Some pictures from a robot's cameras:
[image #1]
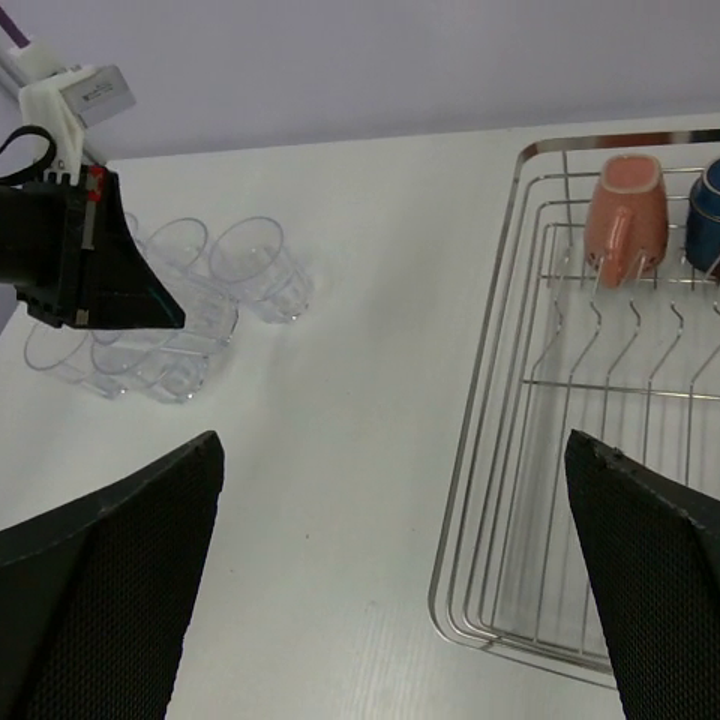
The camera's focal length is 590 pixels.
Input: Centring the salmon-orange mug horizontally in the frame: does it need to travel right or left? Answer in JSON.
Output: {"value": "left"}
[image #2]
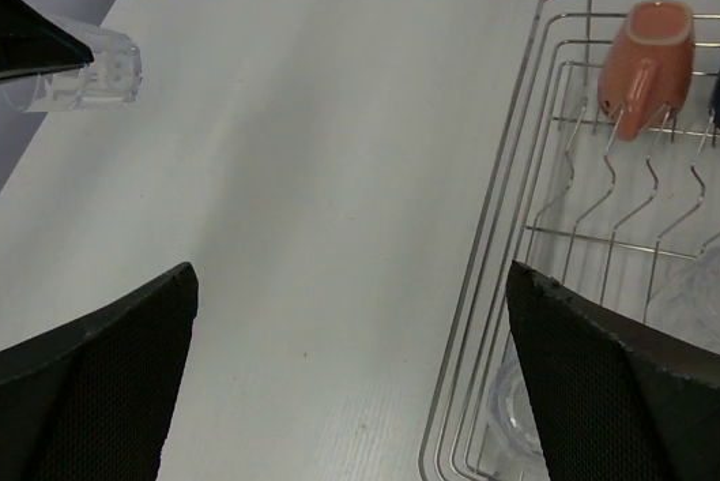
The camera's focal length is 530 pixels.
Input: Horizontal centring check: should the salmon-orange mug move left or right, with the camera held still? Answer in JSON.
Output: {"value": "left"}
